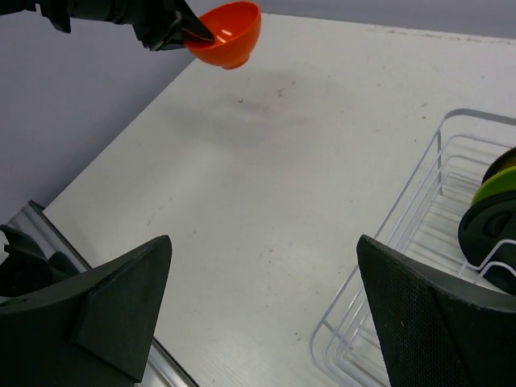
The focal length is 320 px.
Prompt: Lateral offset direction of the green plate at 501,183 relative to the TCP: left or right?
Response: right

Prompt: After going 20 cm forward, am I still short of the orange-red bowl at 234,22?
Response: yep

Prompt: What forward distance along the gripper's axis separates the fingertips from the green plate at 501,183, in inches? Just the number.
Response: 4.6

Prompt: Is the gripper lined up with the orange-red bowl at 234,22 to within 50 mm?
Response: nope

